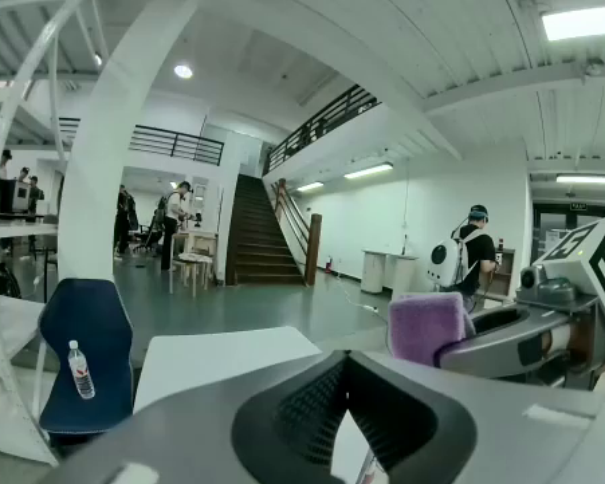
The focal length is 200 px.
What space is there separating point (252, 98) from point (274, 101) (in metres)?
0.616

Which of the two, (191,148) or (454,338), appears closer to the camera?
(454,338)

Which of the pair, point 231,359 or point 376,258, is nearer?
point 231,359

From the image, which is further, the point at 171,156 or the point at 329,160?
the point at 171,156

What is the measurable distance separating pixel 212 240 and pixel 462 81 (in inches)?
140.49

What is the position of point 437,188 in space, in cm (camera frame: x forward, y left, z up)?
(257.4, -200.3, 84.6)

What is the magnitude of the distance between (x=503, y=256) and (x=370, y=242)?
219.0cm

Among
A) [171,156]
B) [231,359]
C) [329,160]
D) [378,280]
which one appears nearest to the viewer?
[231,359]

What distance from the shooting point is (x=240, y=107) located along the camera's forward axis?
525.3 cm

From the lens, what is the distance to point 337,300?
8.469 feet

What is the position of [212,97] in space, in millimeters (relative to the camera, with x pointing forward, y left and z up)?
(5006, 2664, 4027)

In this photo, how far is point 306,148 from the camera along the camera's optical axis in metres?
3.937

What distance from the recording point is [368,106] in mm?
2942

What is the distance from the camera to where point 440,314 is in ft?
0.363

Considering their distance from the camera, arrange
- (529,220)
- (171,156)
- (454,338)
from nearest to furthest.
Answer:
(454,338), (529,220), (171,156)

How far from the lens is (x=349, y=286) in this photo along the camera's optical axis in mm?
3439

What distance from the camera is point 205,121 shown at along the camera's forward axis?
546.2 centimetres

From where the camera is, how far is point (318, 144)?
360.2cm

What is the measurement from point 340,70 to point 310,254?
2.554 m

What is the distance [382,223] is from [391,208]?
299 millimetres

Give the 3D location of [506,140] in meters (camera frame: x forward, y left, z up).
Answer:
(1.697, -2.605, 1.434)

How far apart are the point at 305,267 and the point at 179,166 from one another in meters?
4.428

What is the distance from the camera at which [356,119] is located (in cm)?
272.0
